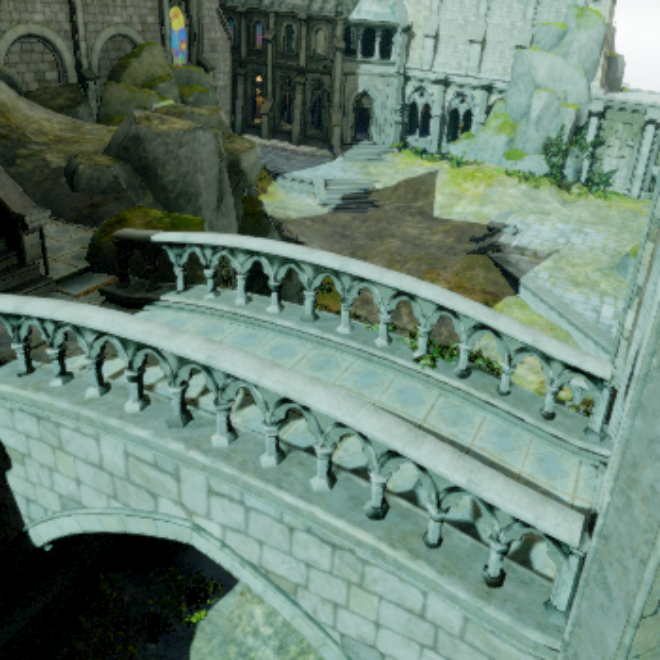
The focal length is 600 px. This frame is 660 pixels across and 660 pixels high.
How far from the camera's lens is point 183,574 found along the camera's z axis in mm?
14339

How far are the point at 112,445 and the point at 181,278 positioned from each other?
149 inches

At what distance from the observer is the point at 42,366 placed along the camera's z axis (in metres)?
9.21

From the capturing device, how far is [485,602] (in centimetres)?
618

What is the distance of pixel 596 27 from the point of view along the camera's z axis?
111ft

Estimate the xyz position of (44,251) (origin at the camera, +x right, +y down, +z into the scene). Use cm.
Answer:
(-552, -163, 1245)

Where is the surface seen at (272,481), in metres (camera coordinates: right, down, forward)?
(-0.59, 1.62, 7.05)

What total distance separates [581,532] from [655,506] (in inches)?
67.6

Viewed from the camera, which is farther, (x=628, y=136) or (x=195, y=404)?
(x=628, y=136)

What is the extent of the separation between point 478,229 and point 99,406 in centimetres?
2744

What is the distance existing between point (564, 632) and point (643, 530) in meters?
1.65

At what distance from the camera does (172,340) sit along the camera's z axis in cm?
720

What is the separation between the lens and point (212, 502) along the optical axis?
7.81 meters

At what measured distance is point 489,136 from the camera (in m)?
38.7

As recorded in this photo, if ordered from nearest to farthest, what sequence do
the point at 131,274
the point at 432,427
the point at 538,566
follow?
the point at 538,566, the point at 432,427, the point at 131,274

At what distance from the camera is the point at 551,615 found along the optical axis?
6101 millimetres

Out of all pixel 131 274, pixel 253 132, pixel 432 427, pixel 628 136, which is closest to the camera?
pixel 432 427

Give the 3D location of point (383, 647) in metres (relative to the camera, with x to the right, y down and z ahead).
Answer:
(0.67, 3.56, 7.37)

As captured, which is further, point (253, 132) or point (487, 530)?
point (253, 132)

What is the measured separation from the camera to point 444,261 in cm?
2906

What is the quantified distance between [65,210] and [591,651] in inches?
571

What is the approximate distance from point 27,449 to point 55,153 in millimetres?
10968

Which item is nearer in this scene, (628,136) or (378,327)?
(378,327)
